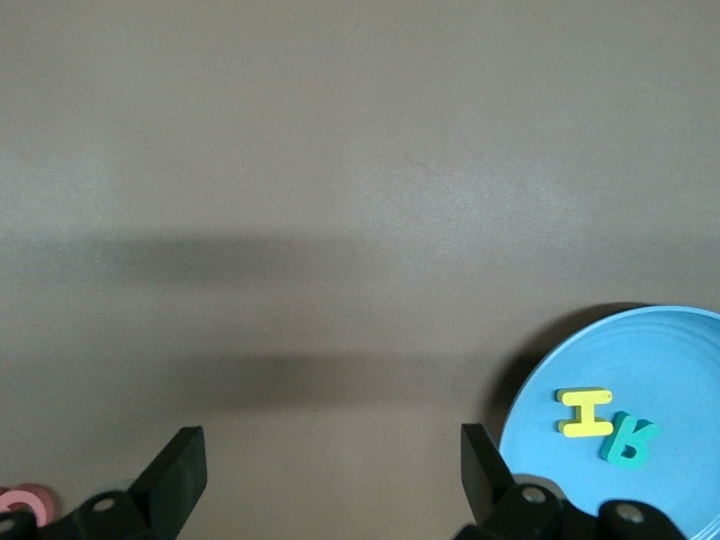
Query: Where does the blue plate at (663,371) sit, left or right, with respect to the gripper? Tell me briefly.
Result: Right, as far as I can tell.
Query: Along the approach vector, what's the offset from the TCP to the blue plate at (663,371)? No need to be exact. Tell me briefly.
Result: Still 11 centimetres.
